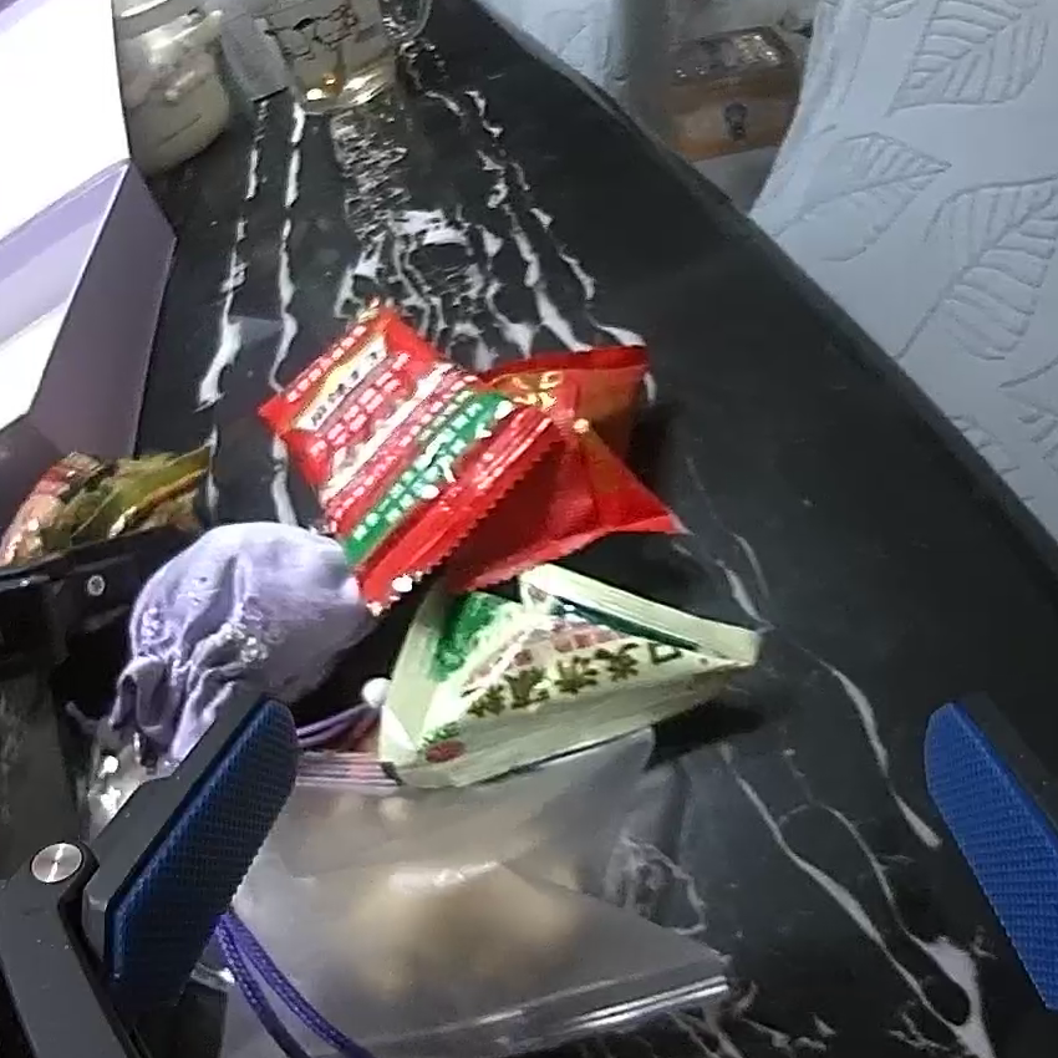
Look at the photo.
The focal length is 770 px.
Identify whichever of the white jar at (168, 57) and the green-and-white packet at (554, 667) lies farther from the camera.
white jar
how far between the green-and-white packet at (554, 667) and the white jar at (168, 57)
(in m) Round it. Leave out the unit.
0.50
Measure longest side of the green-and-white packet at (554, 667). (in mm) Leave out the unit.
70
